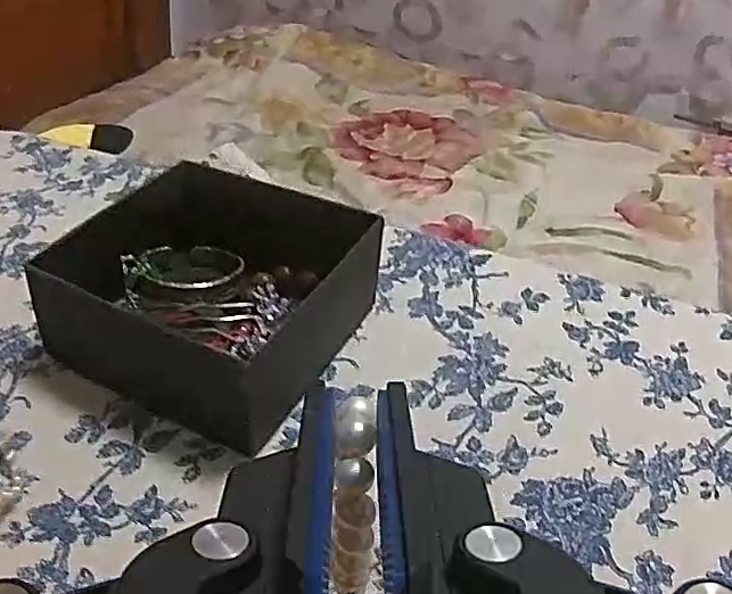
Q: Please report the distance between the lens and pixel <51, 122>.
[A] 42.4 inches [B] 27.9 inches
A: [A]
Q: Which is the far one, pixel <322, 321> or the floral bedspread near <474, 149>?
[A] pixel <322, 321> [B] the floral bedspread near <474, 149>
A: [B]
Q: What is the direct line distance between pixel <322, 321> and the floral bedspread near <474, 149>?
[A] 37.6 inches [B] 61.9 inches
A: [A]
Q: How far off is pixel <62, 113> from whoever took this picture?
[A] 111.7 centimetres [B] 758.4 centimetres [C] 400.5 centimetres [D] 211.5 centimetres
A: [A]
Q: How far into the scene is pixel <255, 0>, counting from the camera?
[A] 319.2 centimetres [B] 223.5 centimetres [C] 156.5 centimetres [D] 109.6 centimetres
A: [B]
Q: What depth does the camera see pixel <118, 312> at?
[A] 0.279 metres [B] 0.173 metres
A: [A]
